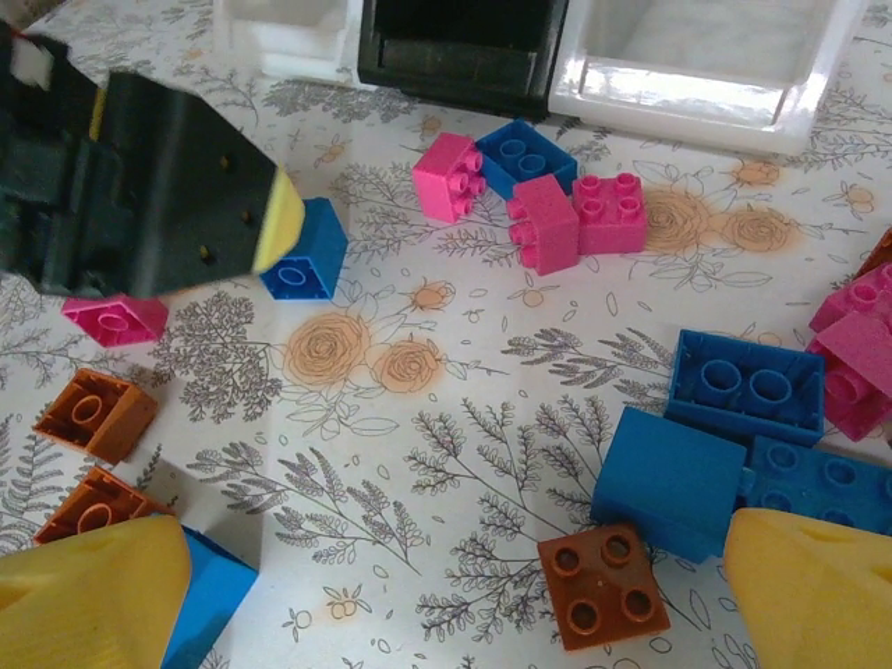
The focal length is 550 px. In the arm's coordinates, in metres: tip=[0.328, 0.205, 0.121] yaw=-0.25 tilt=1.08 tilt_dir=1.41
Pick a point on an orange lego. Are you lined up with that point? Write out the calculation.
Orange lego: at (600, 577)
Going straight down, the gripper lands at: (507, 631)
Error right in the image: about 0.030 m
Error up in the image: about 0.011 m
Image right, in the arm's axes = (cos(yaw), sin(yaw)) = (cos(-0.25), sin(-0.25)) = (0.969, -0.247)
Image up, in the arm's axes = (-sin(yaw), cos(yaw)) = (0.247, 0.969)
Move = error right * image right + error up * image up = 0.030 * (0.969, -0.247) + 0.011 * (0.247, 0.969) = (0.032, 0.003) m
New position = tip + move = (0.328, 0.205) + (0.032, 0.003) = (0.360, 0.208) m
Length of the move = sqrt(0.032^2 + 0.003^2) = 0.032 m
Lined up (within 0.02 m)? 0.032 >= 0.02, so no
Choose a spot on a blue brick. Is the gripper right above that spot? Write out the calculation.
Blue brick: at (671, 477)
Going straight down, the gripper lands at: (507, 631)
Error right in the image: about 0.055 m
Error up in the image: about 0.036 m
Image right, in the arm's axes = (cos(yaw), sin(yaw)) = (cos(-0.25), sin(-0.25)) = (0.969, -0.247)
Image up, in the arm's axes = (-sin(yaw), cos(yaw)) = (0.247, 0.969)
Move = error right * image right + error up * image up = 0.055 * (0.969, -0.247) + 0.036 * (0.247, 0.969) = (0.062, 0.021) m
New position = tip + move = (0.328, 0.205) + (0.062, 0.021) = (0.390, 0.226) m
Length of the move = sqrt(0.062^2 + 0.021^2) = 0.065 m
Lined up (within 0.02 m)? 0.065 >= 0.02, so no
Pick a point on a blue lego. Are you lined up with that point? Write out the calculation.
Blue lego: at (304, 275)
Going straight down, the gripper lands at: (507, 631)
Error right in the image: about -0.083 m
Error up in the image: about 0.151 m
Image right, in the arm's axes = (cos(yaw), sin(yaw)) = (cos(-0.25), sin(-0.25)) = (0.969, -0.247)
Image up, in the arm's axes = (-sin(yaw), cos(yaw)) = (0.247, 0.969)
Move = error right * image right + error up * image up = -0.083 * (0.969, -0.247) + 0.151 * (0.247, 0.969) = (-0.043, 0.167) m
New position = tip + move = (0.328, 0.205) + (-0.043, 0.167) = (0.285, 0.372) m
Length of the move = sqrt((-0.043)^2 + 0.167^2) = 0.172 m
Lined up (within 0.02 m)? 0.172 >= 0.02, so no
